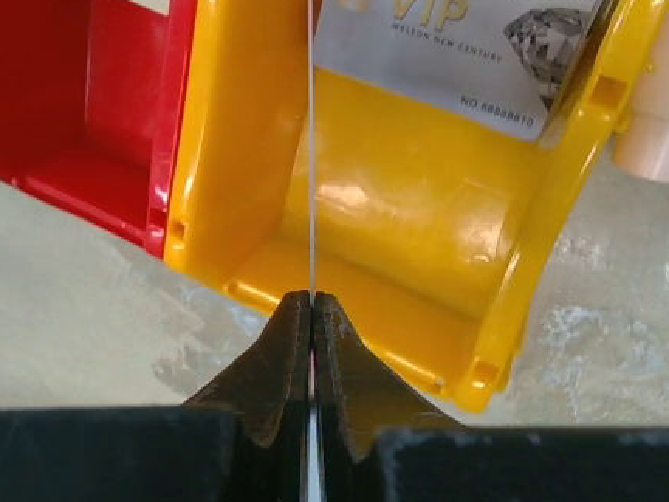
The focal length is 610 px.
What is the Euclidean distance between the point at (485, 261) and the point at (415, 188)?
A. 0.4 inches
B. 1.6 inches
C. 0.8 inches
B. 1.6 inches
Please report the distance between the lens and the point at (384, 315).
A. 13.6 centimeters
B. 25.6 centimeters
B. 25.6 centimeters
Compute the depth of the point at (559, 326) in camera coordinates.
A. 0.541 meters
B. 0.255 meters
B. 0.255 meters
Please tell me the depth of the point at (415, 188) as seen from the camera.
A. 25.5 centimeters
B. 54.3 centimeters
A. 25.5 centimeters
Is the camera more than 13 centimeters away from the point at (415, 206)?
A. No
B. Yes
B. Yes
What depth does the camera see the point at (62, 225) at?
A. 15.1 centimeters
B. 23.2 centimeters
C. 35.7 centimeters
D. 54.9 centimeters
C. 35.7 centimeters
